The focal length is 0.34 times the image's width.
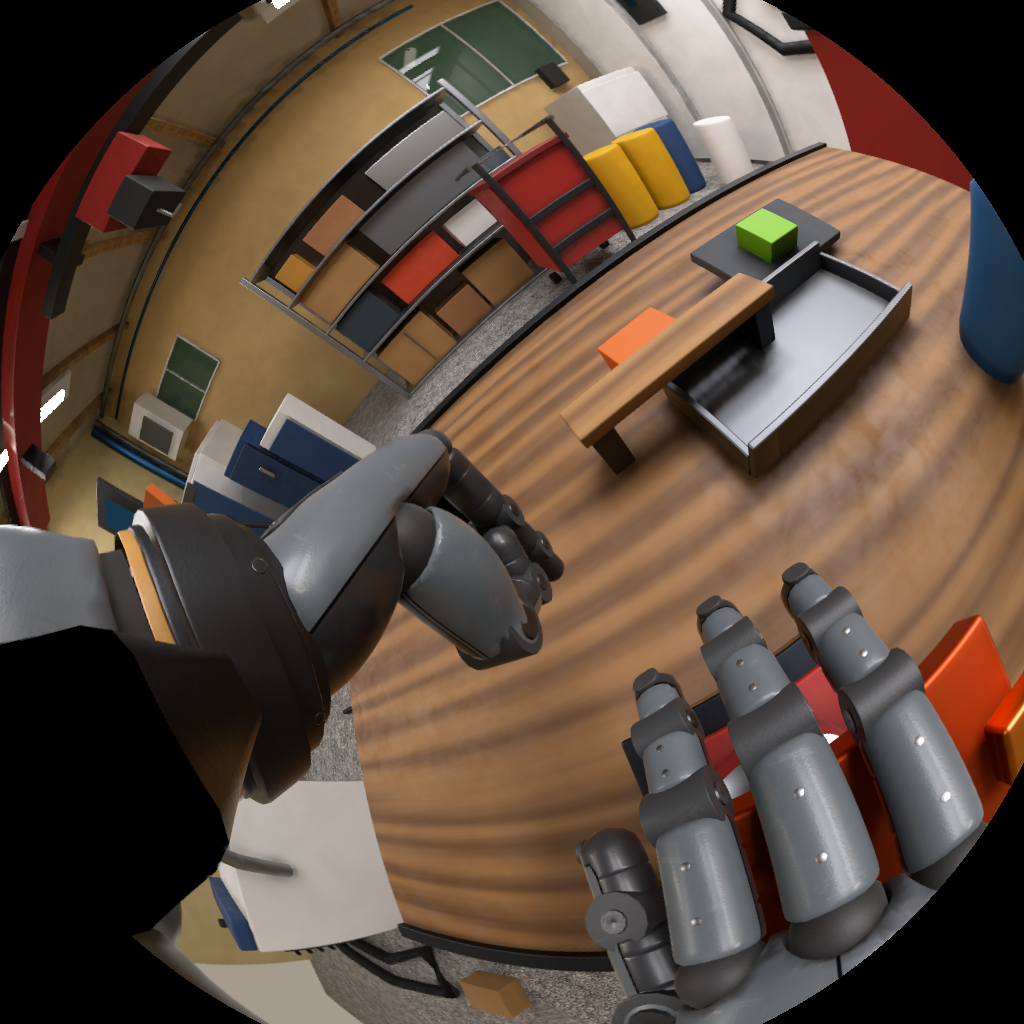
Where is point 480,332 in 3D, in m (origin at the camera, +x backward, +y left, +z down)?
(-2.806, 0.284, -1.621)

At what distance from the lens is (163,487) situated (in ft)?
10.751

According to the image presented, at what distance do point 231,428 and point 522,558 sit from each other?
4266 millimetres

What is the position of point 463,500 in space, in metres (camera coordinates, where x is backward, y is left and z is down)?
(-0.142, 0.020, -0.005)

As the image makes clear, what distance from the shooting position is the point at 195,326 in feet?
8.733

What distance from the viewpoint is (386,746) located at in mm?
362

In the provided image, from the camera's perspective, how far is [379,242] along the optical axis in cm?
207.6

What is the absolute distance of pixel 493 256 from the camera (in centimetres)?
245.1

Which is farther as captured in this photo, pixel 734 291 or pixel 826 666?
pixel 734 291

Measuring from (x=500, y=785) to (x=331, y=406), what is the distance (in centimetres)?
515.5

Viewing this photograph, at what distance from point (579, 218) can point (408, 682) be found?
2.553 metres

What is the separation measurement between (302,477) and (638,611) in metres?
3.235

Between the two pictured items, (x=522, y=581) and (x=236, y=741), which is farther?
(x=522, y=581)

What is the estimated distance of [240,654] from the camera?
0.115 feet

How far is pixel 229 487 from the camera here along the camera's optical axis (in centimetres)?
275.0

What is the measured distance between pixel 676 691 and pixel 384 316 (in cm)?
324.0

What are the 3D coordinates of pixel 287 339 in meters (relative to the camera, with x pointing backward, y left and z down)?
(-3.418, 2.928, -2.250)

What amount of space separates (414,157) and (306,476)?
297.6 cm

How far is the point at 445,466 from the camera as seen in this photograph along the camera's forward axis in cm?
11.7

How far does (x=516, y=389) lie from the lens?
490 millimetres

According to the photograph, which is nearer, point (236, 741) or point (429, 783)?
point (236, 741)

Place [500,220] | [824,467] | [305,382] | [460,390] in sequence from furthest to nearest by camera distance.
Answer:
[305,382] > [500,220] > [460,390] > [824,467]

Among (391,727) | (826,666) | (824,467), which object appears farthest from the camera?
(391,727)
